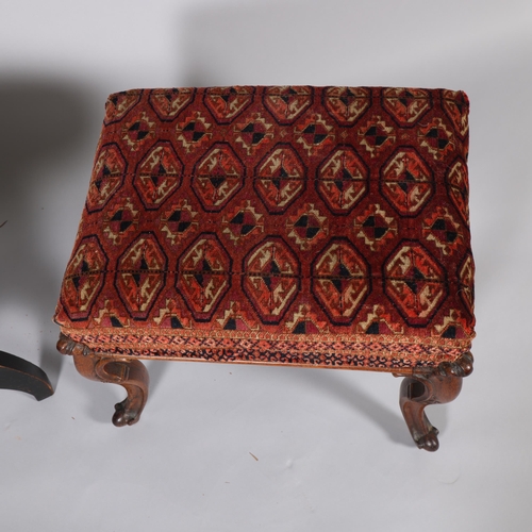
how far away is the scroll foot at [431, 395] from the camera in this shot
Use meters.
about 1.32 meters
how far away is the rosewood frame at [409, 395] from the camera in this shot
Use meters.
about 1.40 meters
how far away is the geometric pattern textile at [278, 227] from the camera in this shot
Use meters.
about 1.27 meters
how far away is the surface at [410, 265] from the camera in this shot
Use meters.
about 1.23 meters
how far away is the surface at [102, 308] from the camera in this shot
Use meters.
about 1.25 meters
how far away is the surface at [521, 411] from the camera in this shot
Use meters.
about 1.51 meters
